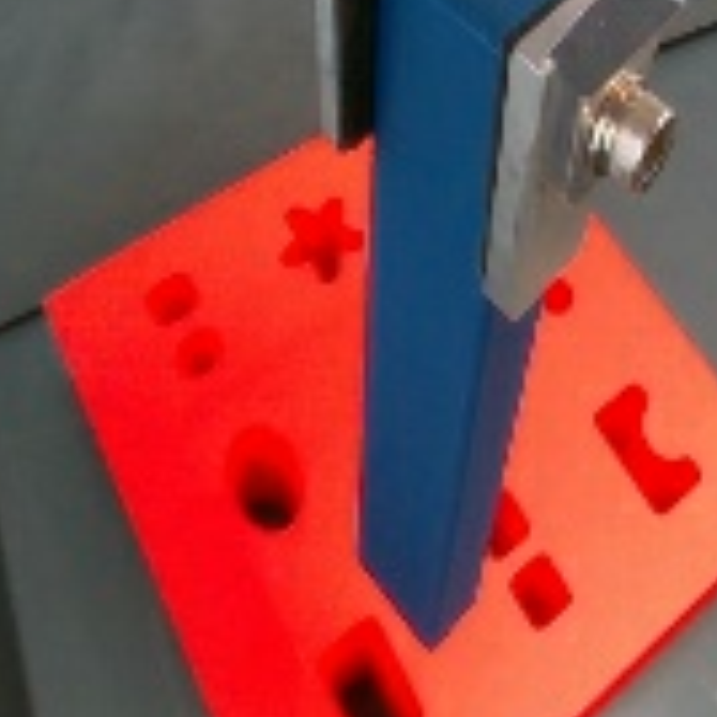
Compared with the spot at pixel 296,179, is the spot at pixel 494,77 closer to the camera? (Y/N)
Y.
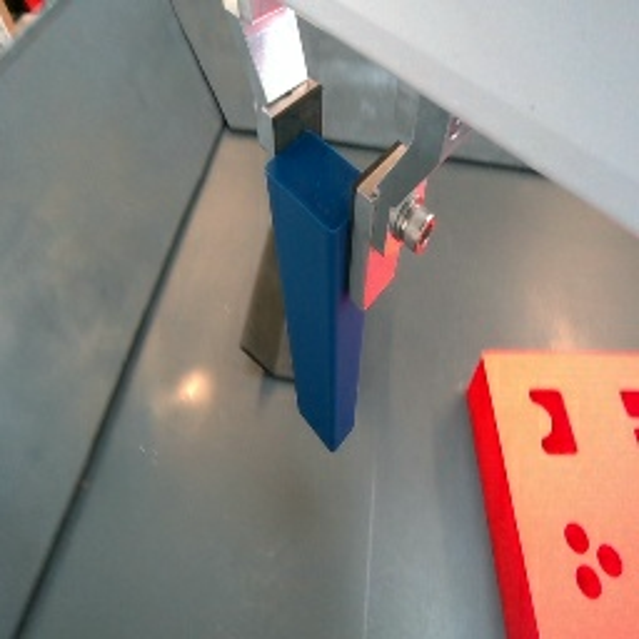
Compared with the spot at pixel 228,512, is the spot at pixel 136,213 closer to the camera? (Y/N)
N.
